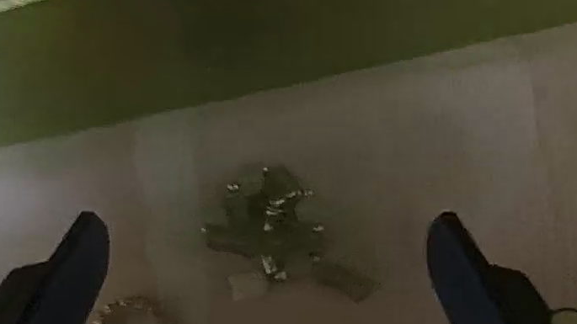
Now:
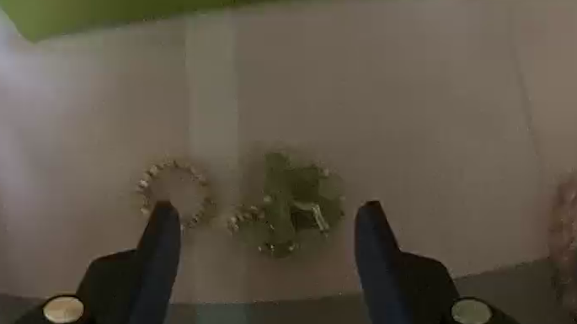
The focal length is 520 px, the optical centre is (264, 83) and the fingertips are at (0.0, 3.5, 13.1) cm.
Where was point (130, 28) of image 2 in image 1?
[86, 134]
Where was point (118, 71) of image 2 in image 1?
[66, 191]
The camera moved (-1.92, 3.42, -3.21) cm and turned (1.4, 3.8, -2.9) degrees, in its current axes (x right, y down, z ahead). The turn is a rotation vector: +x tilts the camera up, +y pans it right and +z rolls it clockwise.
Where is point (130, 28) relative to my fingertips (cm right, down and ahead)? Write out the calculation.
Match in image 1: (86, 134)
Lens distortion: small
With the camera's turn undone = (86, 134) rotated by (-1.4, -3.8, 2.9) degrees = (43, 138)
Shift in y = 138 - 28 = 110 px
Pixels from centre = 138 - 83 = 55 px
Depth = (focal length * move down - pixels from centre * move ahead) / shift = (520 * 3.42 - 55 * (-3.21)) / 110 = (1778.4 - (-176.55)) / 110 = 1954.95 / 110 = 17.8 cm
Right of the camera ≈ -4.7 cm
Down from the camera ≈ -2.0 cm
Offset = (right, down, depth) - fingertips = (-4.7, -2.0, 17.8) - (0.0, 3.5, 13.1) = (-4.7, -5.5, 4.7) cm
Between the fingers? no
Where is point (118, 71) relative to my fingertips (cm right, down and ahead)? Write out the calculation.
Match in image 1: (66, 191)
Lens distortion: significant, but it mostly cancels in the depth
With the camera's turn undone = (66, 191) rotated by (-1.4, -3.8, 2.9) degrees = (18, 196)
Shift in y = 196 - 71 = 125 px
Pixels from centre = 196 - 83 = 113 px
Depth = (focal length * move down - pixels from centre * move ahead) / shift = (520 * 3.42 - 113 * (-3.21)) / 125 = (1778.4 - (-362.73)) / 125 = 2141.13 / 125 = 17.1 cm
Right of the camera = (x - centre x) * depth / focal length = (118 - 264) * 17.1 / 520 = -4.8 cm
Down from the camera = (y - centre y) * depth / focal length = (71 - 83) * 17.1 / 520 = -0.4 cm
Offset = (right, down, depth) - fingertips = (-4.8, -0.4, 17.1) - (0.0, 3.5, 13.1) = (-4.8, -3.9, 4.0) cm
Between the fingers? no
